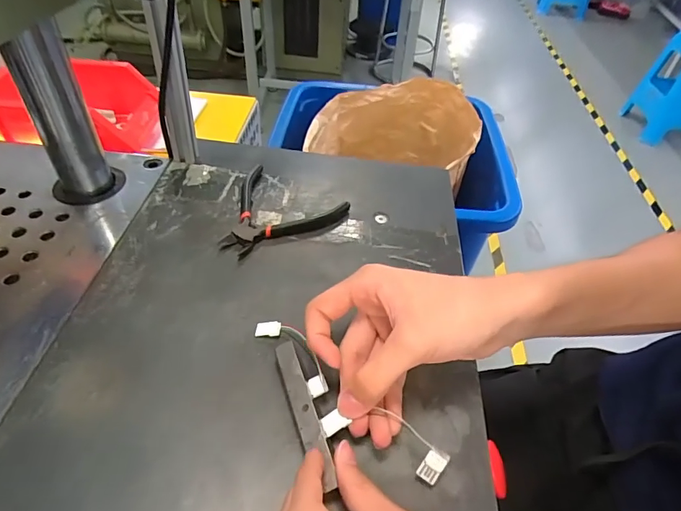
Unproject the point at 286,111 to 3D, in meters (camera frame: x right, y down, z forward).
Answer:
(-0.124, -0.330, 1.015)

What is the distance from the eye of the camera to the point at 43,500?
0.238m

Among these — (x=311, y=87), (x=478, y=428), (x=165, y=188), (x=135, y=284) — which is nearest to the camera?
(x=478, y=428)

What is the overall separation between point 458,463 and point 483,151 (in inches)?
29.31

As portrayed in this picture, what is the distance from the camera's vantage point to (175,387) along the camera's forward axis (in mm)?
291

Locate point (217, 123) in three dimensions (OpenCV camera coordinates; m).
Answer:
(-0.190, -0.204, 0.684)

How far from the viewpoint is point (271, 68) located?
258.6cm

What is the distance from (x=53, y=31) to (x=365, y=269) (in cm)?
28.9

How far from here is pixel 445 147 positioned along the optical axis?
3.331 ft

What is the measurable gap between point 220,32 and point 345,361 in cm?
254.0

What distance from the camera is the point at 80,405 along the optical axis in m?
0.275

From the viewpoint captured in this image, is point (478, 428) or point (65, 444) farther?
point (478, 428)

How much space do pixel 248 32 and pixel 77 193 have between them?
1947mm

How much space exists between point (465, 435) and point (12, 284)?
0.349 m

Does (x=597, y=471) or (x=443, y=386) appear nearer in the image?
(x=443, y=386)

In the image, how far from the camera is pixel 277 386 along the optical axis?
0.299 metres

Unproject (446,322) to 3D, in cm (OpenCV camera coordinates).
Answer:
(6.1, 3.9, 25.6)

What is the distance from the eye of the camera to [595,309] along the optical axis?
0.302 metres

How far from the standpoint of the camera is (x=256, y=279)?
1.171 ft

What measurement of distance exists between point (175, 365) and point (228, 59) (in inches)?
101.90

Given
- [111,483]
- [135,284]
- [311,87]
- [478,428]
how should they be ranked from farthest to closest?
[311,87] > [135,284] > [478,428] > [111,483]

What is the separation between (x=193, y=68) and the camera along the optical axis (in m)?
2.561
